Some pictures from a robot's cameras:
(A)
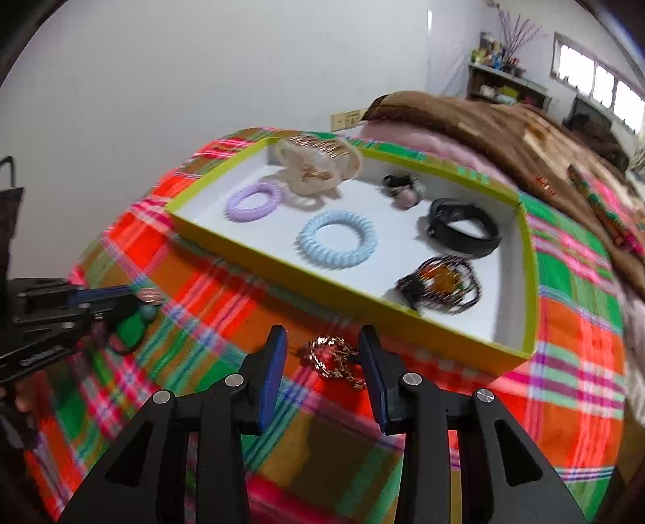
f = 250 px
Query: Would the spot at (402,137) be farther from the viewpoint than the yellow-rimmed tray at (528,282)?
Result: Yes
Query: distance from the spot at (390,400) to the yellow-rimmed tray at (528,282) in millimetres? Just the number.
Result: 124
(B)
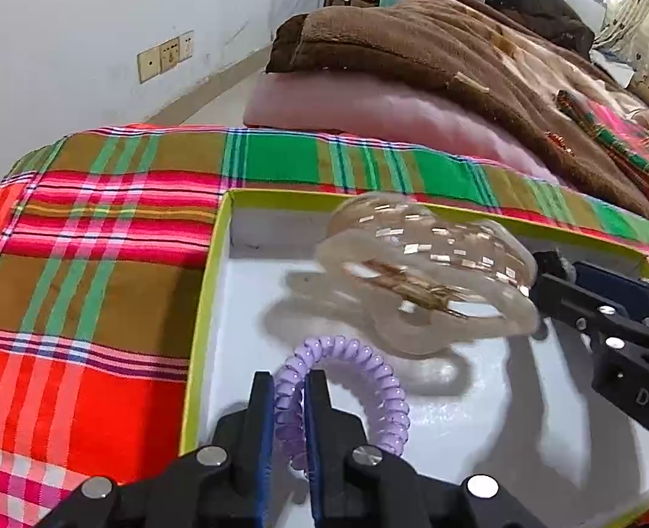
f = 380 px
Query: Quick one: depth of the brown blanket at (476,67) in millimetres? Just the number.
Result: 397
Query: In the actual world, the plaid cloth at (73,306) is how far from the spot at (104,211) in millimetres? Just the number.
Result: 59
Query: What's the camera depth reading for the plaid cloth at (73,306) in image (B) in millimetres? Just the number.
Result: 134
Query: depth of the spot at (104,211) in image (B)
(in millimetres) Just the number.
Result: 170
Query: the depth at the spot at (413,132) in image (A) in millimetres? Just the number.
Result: 362
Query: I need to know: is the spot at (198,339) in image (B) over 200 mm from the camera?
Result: No
